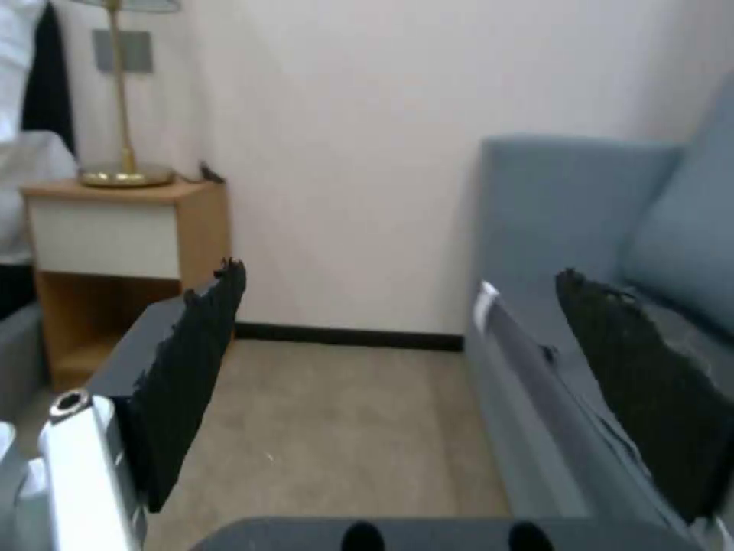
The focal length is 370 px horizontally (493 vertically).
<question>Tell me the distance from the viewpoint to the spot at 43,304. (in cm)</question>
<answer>96.9</answer>
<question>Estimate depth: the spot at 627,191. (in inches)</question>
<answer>40.9</answer>
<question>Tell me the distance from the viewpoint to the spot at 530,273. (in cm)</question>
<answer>107.9</answer>
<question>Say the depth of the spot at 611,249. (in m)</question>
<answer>1.056</answer>
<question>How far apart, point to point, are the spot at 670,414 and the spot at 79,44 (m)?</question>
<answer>1.547</answer>
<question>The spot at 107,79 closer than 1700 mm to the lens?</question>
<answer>yes</answer>
